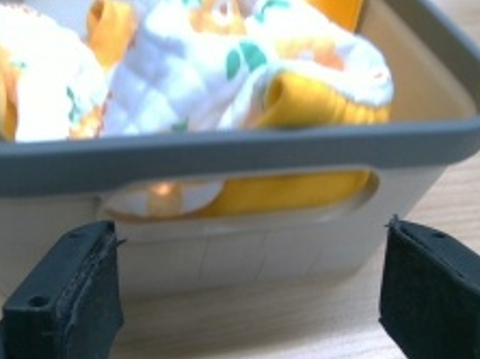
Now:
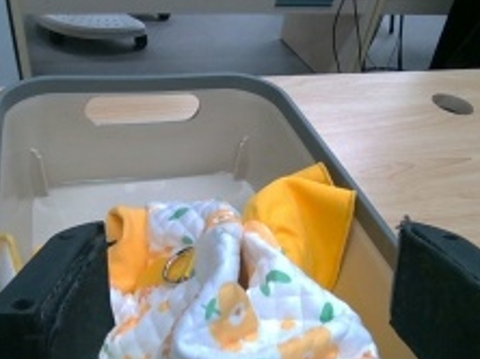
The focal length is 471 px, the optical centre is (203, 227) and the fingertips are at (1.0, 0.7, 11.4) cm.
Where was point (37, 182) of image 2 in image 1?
out of view
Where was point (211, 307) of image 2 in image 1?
out of view
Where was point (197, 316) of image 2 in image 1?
out of view
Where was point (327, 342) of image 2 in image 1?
[330, 50]
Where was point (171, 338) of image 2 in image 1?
[139, 22]
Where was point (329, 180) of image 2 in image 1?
out of view
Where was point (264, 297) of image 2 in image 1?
[259, 24]
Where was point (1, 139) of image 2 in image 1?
out of view
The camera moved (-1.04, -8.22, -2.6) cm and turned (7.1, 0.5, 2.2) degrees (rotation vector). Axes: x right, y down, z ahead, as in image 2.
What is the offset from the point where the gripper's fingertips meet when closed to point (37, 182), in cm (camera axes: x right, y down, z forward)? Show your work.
Same point in image 1: out of view, so can't triangulate
Depth ≈ 34.0 cm
Right of the camera = (x - centre x) × depth / focal length = (37 - 203) × 34.0 / 471 = -12.0 cm
Down from the camera = (y - centre y) × depth / focal length = (182 - 227) × 34.0 / 471 = -3.2 cm
From the fingertips = (right, down, depth) - fingertips = (-12.0, -3.2, 34.0) - (1.0, 0.7, 11.4) = (-13.0, -3.9, 22.6) cm
Between the fingers? no
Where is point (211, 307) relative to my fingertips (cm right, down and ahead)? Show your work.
Same point in image 1: out of view, so can't triangulate
Depth ≈ 17.4 cm
Right of the camera = (x - centre x) × depth / focal length = (211 - 203) × 17.4 / 471 = 0.3 cm
Down from the camera = (y - centre y) × depth / focal length = (307 - 227) × 17.4 / 471 = 3.0 cm
From the fingertips = (right, down, depth) - fingertips = (0.3, 3.0, 17.4) - (1.0, 0.7, 11.4) = (-0.7, 2.3, 6.0) cm
Between the fingers? no
